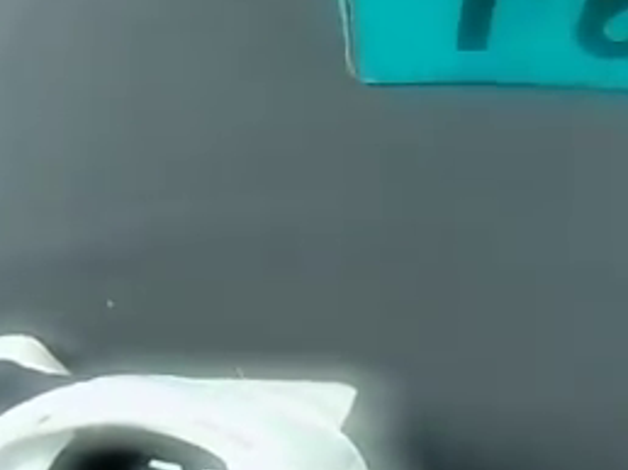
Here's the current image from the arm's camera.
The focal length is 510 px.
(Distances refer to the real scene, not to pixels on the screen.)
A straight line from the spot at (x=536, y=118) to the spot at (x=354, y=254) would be 12.1 cm long.
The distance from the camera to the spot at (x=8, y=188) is 27.0 cm.
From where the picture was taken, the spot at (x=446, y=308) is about 21.2 cm away.
